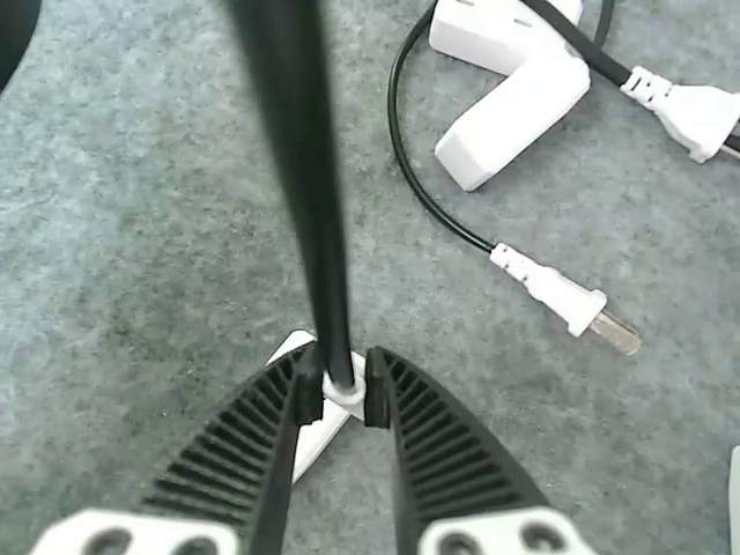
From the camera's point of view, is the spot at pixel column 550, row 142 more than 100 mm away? Yep
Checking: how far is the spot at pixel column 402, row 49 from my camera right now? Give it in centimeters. Depth: 20.4 cm.
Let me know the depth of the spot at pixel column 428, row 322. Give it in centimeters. Around 18.3 cm.
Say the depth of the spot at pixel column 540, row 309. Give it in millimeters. Maybe 181 mm.
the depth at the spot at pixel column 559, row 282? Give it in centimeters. Depth: 17.6 cm.
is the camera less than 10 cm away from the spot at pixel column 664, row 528 Nope
